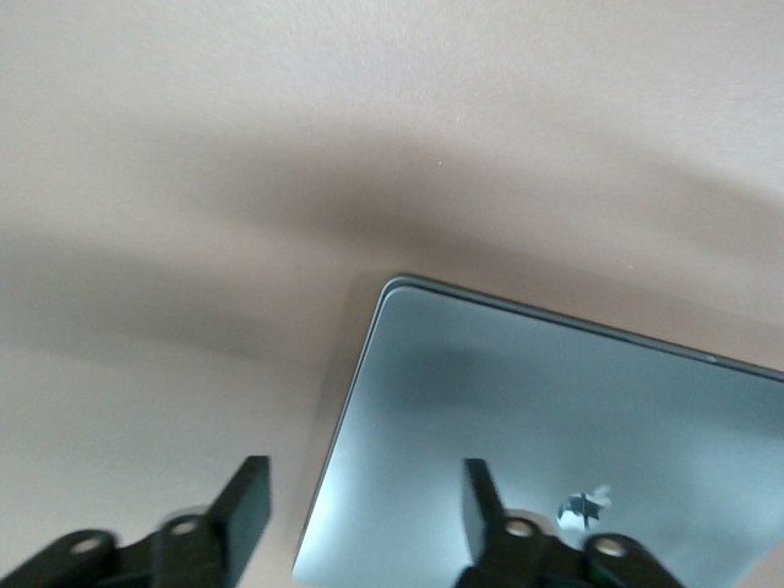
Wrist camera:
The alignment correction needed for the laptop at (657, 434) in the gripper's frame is 16 cm to the right and 2 cm down.
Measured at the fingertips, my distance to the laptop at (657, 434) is 19 cm.
